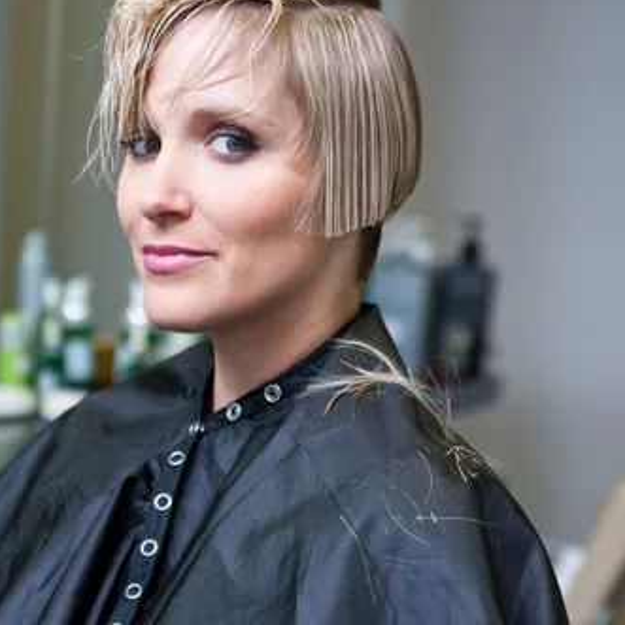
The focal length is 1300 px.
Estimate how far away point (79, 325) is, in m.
3.104
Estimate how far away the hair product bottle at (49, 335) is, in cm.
312.7
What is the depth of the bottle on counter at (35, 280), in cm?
329.3
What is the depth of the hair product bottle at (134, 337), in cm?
314.3
